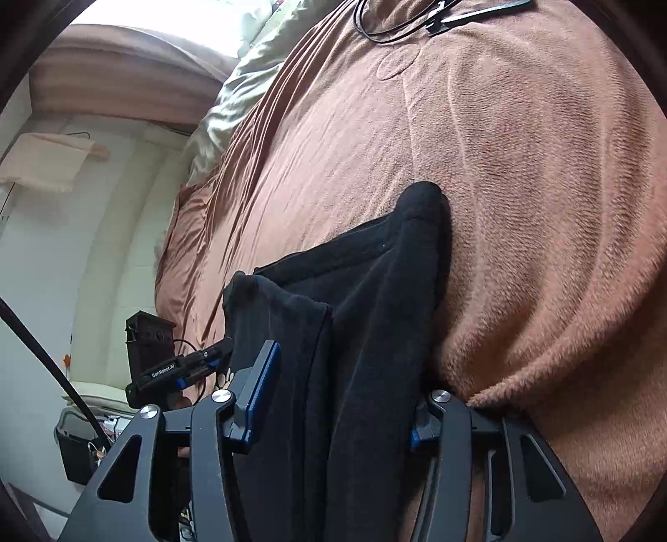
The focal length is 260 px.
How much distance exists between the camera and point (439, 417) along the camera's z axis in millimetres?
77

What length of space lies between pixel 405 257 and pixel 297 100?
0.349 metres

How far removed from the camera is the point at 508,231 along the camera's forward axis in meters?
0.081

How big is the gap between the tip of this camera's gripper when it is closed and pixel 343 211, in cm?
9.4

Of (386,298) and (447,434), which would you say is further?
(386,298)

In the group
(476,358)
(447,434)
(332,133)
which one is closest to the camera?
(447,434)

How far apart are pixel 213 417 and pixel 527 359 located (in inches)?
4.16

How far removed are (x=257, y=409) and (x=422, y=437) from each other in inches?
2.19

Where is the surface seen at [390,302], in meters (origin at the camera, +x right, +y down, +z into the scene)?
(0.024, 0.009, 0.104)

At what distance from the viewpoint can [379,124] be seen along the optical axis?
0.158 metres

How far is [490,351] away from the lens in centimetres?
8.2

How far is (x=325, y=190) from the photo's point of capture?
19.9 cm

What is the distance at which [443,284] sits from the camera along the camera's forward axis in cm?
10.4

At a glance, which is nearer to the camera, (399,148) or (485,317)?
(485,317)

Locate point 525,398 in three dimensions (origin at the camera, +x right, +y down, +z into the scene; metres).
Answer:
(0.067, 0.042, 0.064)

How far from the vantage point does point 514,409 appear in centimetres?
6.9

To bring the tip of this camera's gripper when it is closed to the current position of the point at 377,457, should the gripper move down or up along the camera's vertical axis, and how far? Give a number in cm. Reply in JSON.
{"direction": "down", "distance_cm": 3.4}

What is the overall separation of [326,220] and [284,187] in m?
0.114

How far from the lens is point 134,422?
0.058m

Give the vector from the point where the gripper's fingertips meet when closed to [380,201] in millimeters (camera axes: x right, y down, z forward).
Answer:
(27, -81, 15)

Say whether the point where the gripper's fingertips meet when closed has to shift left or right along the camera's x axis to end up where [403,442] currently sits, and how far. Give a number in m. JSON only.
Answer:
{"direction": "right", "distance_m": 0.026}

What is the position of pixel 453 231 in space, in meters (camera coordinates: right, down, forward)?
(0.053, -0.021, 0.105)

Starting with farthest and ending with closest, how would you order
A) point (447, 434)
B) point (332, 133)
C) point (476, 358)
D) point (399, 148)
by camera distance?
point (332, 133), point (399, 148), point (476, 358), point (447, 434)

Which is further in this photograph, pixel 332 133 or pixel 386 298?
pixel 332 133

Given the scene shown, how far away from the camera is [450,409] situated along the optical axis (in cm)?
7.6

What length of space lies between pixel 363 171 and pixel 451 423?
0.153 meters

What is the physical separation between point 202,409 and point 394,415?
2.71 inches
